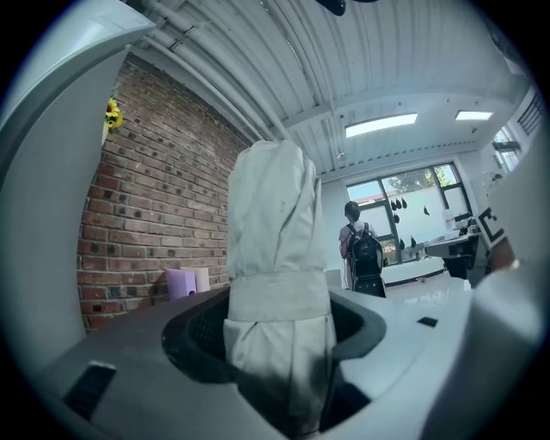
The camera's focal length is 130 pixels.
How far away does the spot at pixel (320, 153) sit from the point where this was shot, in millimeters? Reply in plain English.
The spot at pixel (320, 153) is at a depth of 2424 mm.
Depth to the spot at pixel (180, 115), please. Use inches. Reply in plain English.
In camera coordinates, the spot at pixel (180, 115) has a depth of 27.3 in.
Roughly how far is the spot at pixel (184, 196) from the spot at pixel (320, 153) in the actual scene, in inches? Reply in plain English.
The real-world distance between the spot at pixel (184, 196) and the spot at pixel (320, 153) is approximately 103.0 in.
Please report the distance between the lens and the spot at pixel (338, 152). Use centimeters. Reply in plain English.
Relative to the camera, the spot at pixel (338, 152) sits at a depth of 238.2 cm.
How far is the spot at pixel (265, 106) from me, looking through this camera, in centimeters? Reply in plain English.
Looking through the camera, the spot at pixel (265, 106) is about 108.5 cm away.
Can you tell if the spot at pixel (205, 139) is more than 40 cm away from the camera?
yes
